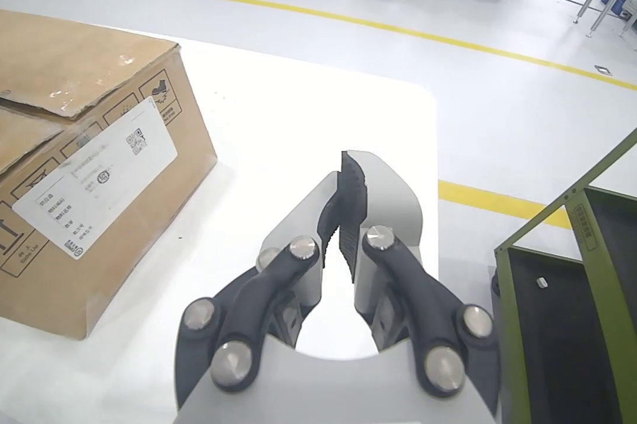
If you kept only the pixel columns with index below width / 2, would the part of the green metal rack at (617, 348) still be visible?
No
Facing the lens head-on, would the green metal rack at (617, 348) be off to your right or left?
Left
